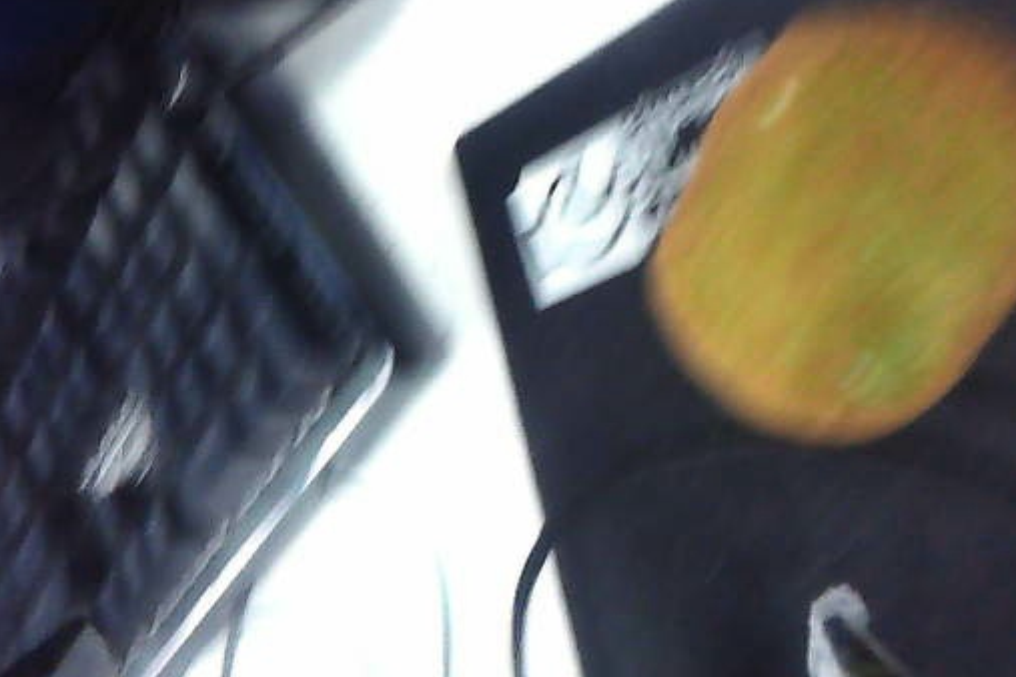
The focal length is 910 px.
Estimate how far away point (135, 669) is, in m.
0.288
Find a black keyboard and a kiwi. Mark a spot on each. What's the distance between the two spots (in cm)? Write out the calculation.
Black keyboard: at (131, 401), depth ≈ 26.5 cm
Kiwi: at (864, 219), depth ≈ 12.9 cm
Gap in the image plane ≈ 17.0 cm
Depth gap = 26.5 - 12.9 = 13.6 cm
Straight-line distance = sqrt(gap in the image plane^2 + depth gap^2) = sqrt(17.0^2 + 13.6^2) = 21.8 cm
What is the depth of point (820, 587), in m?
0.180
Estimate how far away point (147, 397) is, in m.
0.260
